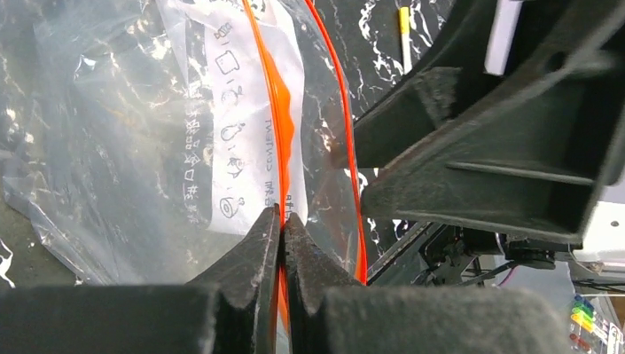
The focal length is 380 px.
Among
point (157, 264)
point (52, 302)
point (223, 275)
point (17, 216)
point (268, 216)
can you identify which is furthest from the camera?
point (157, 264)

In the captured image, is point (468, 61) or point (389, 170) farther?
point (468, 61)

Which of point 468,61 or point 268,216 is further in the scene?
point 468,61

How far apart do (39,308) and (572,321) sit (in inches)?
34.11

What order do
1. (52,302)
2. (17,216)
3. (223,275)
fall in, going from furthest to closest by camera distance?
(17,216), (223,275), (52,302)

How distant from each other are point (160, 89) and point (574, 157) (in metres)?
0.316

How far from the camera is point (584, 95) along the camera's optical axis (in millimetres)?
140

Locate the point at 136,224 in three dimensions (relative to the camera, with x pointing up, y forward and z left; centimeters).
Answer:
(-4.0, 32.0, 15.1)

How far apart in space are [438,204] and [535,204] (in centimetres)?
3.9

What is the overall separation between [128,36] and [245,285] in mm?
331

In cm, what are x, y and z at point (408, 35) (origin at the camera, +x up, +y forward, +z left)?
(20.5, 56.1, -13.8)

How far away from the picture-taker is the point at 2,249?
26.2 centimetres

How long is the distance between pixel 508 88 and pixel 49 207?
314 mm

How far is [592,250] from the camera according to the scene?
421 mm

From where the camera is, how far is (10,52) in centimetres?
27.9

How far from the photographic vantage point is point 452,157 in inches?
5.63

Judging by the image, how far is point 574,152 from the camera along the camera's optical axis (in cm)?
14.6

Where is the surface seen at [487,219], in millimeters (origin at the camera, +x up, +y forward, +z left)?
(-16, 151, -67)

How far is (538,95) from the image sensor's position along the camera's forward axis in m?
0.138

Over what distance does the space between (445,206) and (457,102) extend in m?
0.075

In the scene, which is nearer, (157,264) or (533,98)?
(533,98)

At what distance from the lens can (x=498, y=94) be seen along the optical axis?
13.9 cm

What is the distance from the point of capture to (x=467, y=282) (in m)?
0.559
